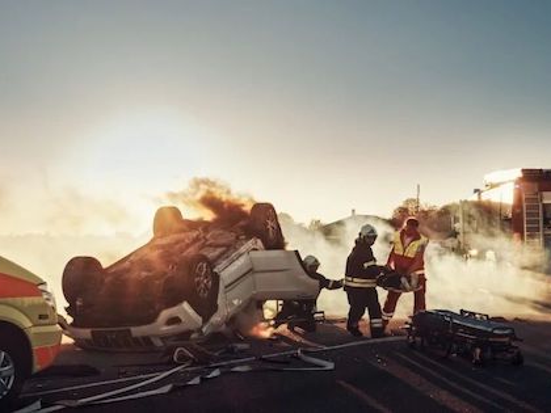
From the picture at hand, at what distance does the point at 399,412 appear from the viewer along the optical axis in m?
5.57

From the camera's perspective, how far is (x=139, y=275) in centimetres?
913

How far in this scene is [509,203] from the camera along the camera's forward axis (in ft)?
50.6

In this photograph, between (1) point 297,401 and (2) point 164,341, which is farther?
(2) point 164,341

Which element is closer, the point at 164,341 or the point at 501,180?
the point at 164,341

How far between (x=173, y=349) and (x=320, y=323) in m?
4.74

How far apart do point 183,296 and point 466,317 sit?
3.78 meters

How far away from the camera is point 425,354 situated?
8.65 m

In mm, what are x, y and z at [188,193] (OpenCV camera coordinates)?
(-1545, -232, 11401)

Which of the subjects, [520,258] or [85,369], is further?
[520,258]

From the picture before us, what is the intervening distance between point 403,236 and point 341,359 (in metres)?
3.91

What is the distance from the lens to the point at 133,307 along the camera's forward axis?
8.61 meters

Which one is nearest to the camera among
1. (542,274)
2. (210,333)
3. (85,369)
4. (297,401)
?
(297,401)

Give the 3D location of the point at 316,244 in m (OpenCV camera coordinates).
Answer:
(1.19, 1.10, 18.48)

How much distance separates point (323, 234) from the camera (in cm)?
1883

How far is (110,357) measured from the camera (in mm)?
8829

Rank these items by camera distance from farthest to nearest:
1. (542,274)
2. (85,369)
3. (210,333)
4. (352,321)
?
(542,274)
(352,321)
(210,333)
(85,369)

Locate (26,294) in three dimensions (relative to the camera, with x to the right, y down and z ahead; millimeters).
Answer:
(-2384, 844, 6203)

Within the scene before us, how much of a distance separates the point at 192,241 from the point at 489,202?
9676mm

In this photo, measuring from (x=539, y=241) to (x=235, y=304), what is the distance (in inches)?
335

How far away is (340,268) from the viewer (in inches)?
726

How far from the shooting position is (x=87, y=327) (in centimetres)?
883

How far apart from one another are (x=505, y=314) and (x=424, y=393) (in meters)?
8.15
